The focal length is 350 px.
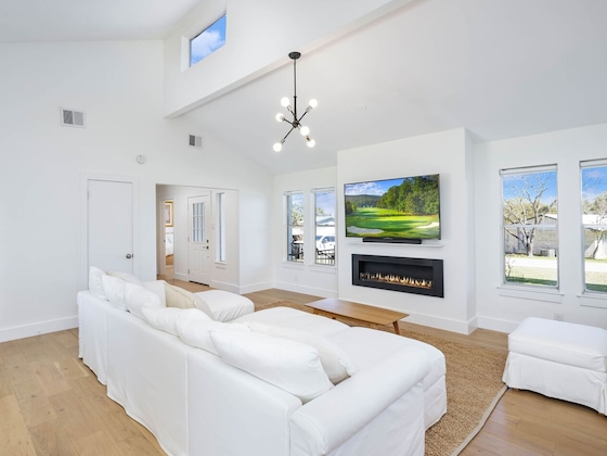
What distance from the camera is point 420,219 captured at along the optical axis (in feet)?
15.2

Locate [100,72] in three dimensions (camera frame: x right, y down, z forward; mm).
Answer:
(-2842, -2173, 4643)

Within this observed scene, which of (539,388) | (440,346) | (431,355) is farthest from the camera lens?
(440,346)

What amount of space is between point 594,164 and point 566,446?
3.11 m

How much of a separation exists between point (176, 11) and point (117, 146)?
6.61 ft

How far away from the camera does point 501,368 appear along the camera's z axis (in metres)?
3.36

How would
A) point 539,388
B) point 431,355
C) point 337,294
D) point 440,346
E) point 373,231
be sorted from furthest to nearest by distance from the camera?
point 337,294, point 373,231, point 440,346, point 539,388, point 431,355

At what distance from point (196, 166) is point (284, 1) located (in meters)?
3.17

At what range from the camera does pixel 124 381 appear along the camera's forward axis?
8.27 ft

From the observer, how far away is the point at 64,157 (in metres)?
4.42

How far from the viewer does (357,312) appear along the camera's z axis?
389 centimetres

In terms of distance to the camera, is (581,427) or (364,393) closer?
(364,393)

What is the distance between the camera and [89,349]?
3194 mm

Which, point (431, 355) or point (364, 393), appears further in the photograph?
point (431, 355)

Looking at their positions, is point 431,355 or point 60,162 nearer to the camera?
point 431,355

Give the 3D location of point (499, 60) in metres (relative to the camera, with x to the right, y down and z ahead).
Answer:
(1.82, -1.57, 3.27)

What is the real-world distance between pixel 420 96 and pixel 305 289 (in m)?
4.04

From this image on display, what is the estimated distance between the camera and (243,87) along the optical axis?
4603 mm

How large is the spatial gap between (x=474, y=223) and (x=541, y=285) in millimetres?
1041

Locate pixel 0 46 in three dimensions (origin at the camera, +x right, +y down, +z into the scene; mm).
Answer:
(-3574, -2141, 3855)

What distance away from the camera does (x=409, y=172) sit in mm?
4839

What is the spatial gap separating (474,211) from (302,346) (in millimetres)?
3998

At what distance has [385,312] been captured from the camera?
3971mm
